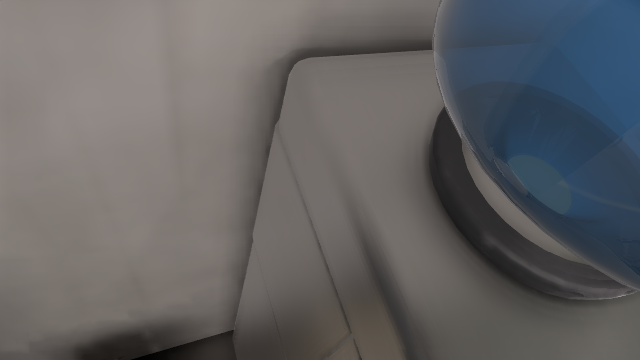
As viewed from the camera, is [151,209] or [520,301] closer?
[520,301]

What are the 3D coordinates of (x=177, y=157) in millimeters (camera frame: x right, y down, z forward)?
(-147, -23, 436)

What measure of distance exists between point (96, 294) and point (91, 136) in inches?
15.28

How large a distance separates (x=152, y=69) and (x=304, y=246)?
198mm

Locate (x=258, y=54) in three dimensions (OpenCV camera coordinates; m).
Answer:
(-0.052, -0.106, 0.355)

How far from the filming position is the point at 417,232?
277mm

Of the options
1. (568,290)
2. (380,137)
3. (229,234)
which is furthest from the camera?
(229,234)

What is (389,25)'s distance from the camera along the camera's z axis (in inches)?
14.85

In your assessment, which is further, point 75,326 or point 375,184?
point 75,326

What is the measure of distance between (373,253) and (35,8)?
0.26 metres

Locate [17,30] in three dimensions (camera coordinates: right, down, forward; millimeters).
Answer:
(-195, -96, 272)

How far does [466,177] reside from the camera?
0.932ft

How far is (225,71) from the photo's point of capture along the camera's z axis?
359 millimetres

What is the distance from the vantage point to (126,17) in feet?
0.95

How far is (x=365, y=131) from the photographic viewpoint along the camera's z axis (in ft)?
1.04

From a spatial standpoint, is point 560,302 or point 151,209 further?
point 151,209

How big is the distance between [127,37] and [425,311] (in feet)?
0.90

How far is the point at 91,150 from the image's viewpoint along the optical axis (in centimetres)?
38.6

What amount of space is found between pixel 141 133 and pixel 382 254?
0.834 feet

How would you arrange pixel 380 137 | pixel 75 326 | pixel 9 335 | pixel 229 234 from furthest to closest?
pixel 75 326 → pixel 9 335 → pixel 229 234 → pixel 380 137

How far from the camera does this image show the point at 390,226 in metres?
0.28

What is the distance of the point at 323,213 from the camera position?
1.078ft

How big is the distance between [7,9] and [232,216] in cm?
37.0
